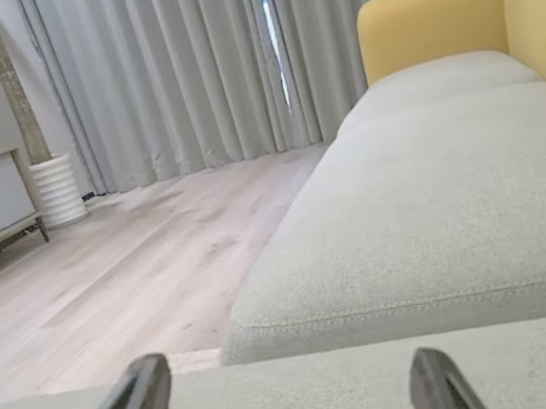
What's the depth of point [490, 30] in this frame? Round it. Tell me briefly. The depth of point [490, 30] is 255cm.
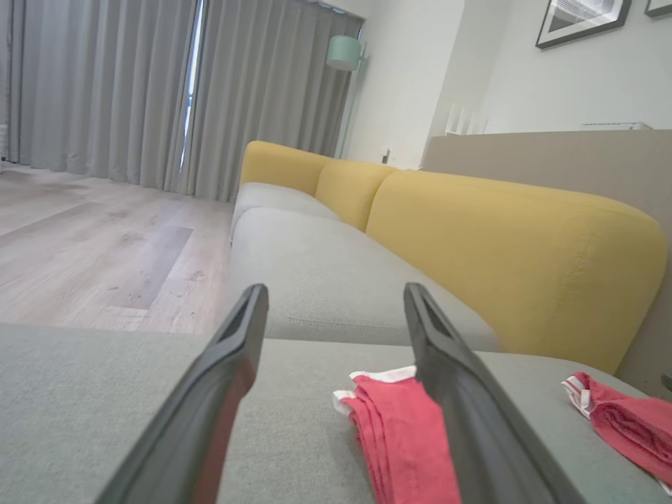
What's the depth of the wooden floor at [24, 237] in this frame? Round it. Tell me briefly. The depth of the wooden floor at [24, 237] is 146cm.
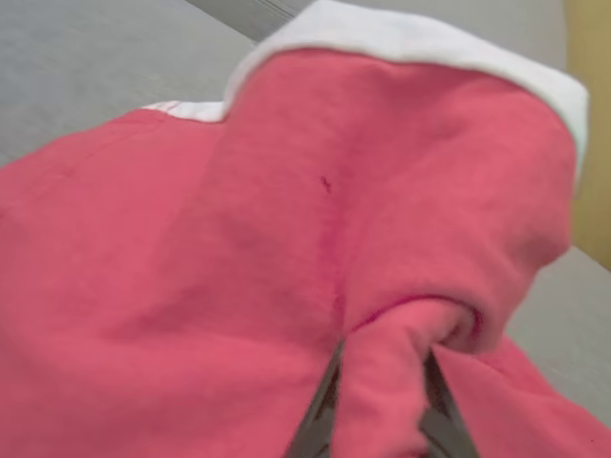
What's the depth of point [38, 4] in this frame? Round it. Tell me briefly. The depth of point [38, 4] is 26cm.
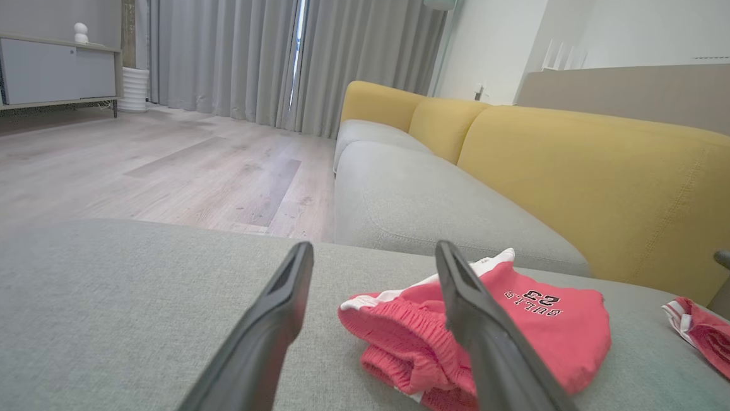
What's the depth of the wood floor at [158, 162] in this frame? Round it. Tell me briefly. The depth of the wood floor at [158, 162] is 166cm.
